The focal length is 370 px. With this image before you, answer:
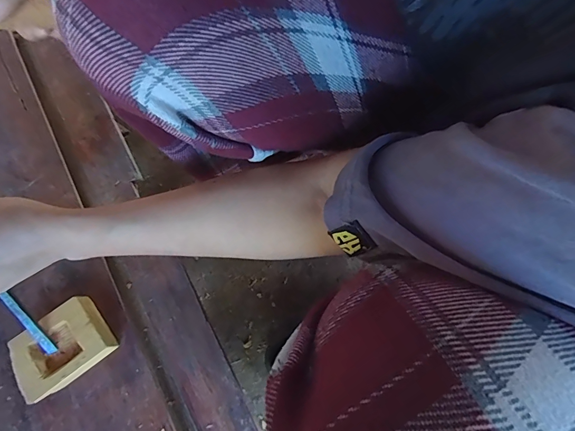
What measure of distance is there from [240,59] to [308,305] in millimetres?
456

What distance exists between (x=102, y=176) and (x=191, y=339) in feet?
0.723

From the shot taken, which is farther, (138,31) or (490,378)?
(138,31)

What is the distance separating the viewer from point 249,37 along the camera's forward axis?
0.644ft

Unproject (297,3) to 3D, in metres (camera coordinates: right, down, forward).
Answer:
(0.006, -0.118, 0.206)

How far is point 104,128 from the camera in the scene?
0.464 meters

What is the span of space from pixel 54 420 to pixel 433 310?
39.8 cm

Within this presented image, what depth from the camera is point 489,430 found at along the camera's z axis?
112mm

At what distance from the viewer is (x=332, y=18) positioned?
0.222 meters

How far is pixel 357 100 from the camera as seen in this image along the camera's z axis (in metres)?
0.264

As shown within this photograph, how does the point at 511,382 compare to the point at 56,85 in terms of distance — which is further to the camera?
the point at 56,85

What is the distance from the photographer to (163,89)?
207 millimetres

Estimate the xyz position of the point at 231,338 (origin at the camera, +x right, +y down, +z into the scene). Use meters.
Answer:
(-0.084, 0.186, 0.566)

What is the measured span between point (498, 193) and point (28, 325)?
0.406 m

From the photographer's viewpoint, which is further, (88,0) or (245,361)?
(245,361)

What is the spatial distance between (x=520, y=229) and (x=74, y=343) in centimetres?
40.3

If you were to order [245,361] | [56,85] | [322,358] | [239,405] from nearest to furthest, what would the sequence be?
[322,358] → [239,405] → [56,85] → [245,361]

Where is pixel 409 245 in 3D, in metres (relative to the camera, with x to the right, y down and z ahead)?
(0.059, 0.015, 0.181)

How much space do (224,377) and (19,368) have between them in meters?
0.196

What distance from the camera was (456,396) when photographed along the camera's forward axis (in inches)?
4.70

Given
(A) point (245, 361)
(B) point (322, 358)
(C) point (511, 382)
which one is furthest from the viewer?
(A) point (245, 361)

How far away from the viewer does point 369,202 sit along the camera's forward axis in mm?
190

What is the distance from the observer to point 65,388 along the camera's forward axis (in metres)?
0.377
